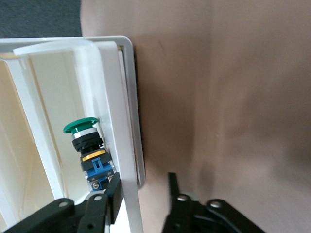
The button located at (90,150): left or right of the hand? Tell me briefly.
Hmm, left.

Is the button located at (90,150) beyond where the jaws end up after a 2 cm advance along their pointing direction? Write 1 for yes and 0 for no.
1

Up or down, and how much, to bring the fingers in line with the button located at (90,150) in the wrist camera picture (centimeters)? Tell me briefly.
Estimate: 2.4 cm up.

